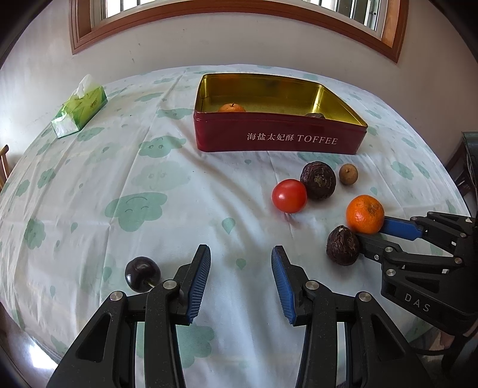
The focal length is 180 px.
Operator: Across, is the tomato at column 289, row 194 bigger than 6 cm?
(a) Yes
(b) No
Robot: (b)
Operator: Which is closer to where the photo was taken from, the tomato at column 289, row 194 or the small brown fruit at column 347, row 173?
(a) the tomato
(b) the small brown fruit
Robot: (a)
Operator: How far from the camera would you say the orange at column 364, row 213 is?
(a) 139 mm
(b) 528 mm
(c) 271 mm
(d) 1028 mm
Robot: (a)
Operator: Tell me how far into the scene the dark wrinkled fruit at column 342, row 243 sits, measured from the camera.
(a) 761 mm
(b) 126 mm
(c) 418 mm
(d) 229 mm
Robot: (b)
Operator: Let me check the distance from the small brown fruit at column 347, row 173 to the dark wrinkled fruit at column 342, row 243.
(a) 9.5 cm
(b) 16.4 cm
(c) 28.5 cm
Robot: (a)
